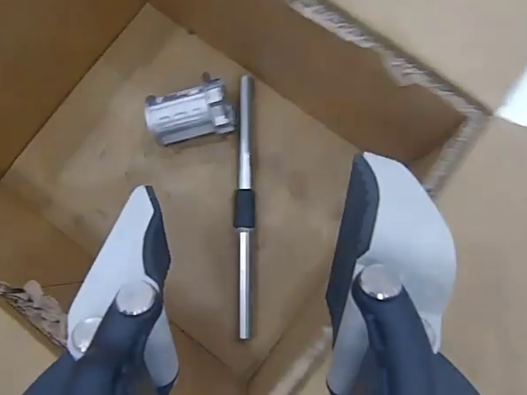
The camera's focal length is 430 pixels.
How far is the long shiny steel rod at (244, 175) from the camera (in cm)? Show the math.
True size: about 22.5 cm
Endpoints: (244, 75), (244, 340)
Size in the image = 340 - 75 = 265 px
Depth = focal length * true size / size in the image = 430 * 22.5 / 265 = 36.5 cm
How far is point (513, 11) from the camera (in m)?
0.231
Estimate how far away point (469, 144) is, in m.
0.225
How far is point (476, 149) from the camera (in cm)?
22.2
